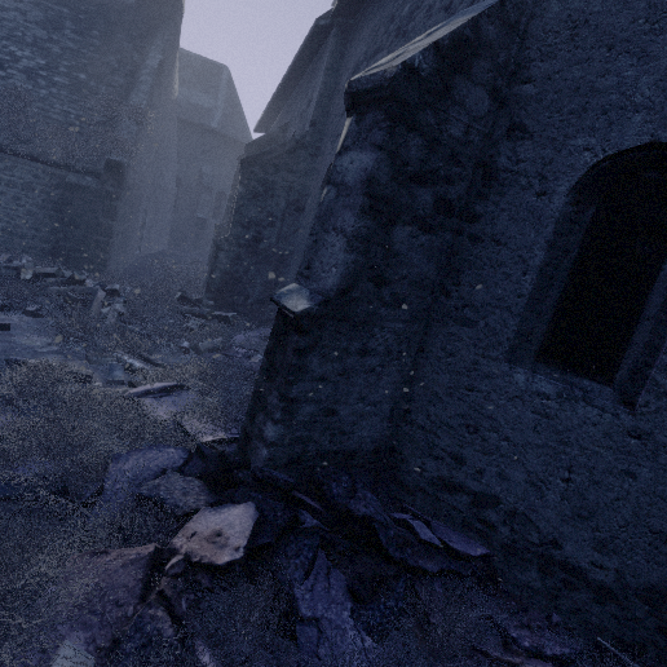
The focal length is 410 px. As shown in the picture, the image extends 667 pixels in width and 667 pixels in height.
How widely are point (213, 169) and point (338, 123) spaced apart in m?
19.6

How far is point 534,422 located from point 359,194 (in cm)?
239

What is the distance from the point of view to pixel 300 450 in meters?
3.64

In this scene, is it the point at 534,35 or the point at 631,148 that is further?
the point at 534,35

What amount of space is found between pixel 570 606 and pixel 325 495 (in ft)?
7.15

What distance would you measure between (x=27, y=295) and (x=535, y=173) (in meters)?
8.64

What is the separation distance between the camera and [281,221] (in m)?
9.56

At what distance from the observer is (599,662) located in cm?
325

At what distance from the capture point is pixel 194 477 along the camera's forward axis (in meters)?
3.59

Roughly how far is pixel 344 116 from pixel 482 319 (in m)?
5.72

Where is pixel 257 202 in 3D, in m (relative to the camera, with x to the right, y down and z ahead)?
(-1.73, -2.98, 9.31)

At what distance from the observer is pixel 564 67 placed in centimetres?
339

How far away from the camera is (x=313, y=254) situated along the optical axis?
3.57 metres

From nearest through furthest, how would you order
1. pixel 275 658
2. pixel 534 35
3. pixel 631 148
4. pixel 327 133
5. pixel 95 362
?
pixel 275 658, pixel 631 148, pixel 534 35, pixel 95 362, pixel 327 133

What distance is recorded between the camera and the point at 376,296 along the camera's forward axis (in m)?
3.55

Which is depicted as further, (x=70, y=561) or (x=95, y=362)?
(x=95, y=362)

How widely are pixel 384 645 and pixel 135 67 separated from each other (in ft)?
52.1

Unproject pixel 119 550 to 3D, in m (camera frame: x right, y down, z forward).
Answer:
(-1.46, 1.47, 2.79)

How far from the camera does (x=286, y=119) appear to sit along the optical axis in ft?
45.5

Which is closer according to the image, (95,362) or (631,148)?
(631,148)

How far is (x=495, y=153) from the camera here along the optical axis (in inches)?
145

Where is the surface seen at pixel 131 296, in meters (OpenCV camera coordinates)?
(-4.57, -0.83, 9.17)

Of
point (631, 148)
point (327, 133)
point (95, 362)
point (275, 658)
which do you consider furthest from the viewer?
point (327, 133)
